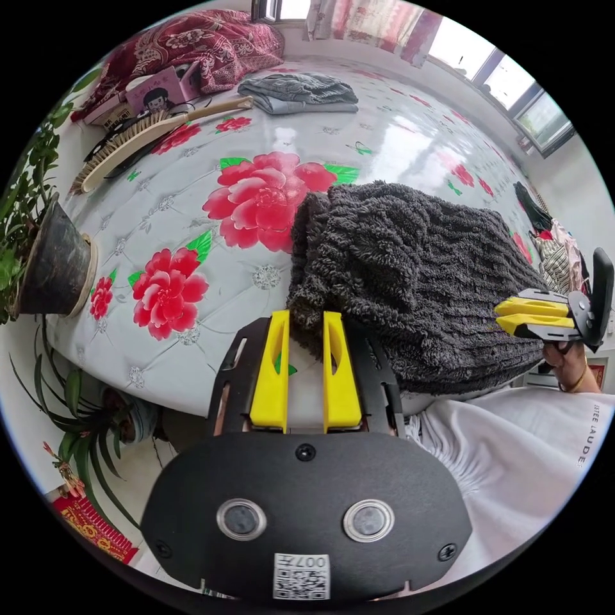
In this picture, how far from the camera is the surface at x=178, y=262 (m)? It's roughly 0.197 metres from the lens.
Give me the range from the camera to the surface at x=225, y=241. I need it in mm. Somewhere near 206 millimetres.
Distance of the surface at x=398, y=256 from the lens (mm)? The camera is 144 millimetres from the surface at x=398, y=256.
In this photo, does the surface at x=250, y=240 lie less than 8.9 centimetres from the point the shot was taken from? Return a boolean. False
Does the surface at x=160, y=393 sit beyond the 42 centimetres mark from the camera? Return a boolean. False
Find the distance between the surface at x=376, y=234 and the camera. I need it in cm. The camera is 14.1 centimetres from the surface at x=376, y=234.
